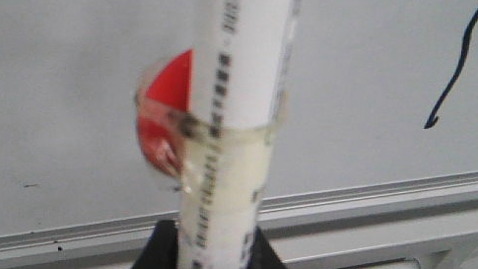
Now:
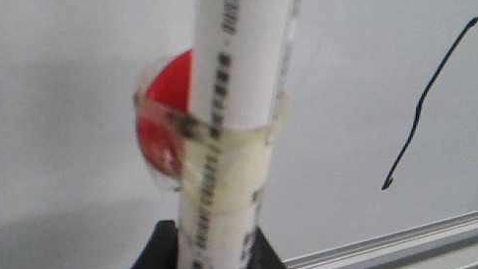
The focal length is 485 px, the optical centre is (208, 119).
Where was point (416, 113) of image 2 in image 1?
[463, 44]
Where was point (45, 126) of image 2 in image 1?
[20, 48]
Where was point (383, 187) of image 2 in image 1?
[426, 126]
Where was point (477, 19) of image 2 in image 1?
out of view
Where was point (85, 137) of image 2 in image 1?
[63, 60]
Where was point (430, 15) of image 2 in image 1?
out of view
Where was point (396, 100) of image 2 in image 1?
[433, 28]
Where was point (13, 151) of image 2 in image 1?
out of view
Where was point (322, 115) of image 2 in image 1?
[334, 44]
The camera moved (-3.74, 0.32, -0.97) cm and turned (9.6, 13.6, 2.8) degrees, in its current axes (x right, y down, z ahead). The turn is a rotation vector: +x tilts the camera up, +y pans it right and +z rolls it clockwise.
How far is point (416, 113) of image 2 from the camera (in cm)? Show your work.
In image 1: (463, 44)
Lens distortion: small
With the camera's turn undone = (463, 44) rotated by (-9.6, -13.6, -2.8) degrees = (326, 121)
Parallax in x = 326 - 416 = -90 px
Pixels from centre = 326 - 208 = 118 px
Depth = (focal length × move right - pixels from centre × move ahead) / parallax = (485 × (-3.74) - 118 × (-0.97)) / (-90) = (-1813.9 - (-114.46)) / (-90) = -1699.44 / (-90) = 18.9 cm
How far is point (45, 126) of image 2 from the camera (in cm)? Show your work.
In image 1: (20, 48)
Lens distortion: small
With the camera's turn undone = (20, 48) rotated by (-9.6, -13.6, -2.8) degrees = (-128, 140)
Parallax in x = -128 - 45 = -173 px
Pixels from centre = -128 - 208 = -336 px
Depth = (focal length × move right - pixels from centre × move ahead) / parallax = (485 × (-3.74) - (-336) × (-0.97)) / (-173) = (-1813.9 - 325.92) / (-173) = -2139.82 / (-173) = 12.4 cm
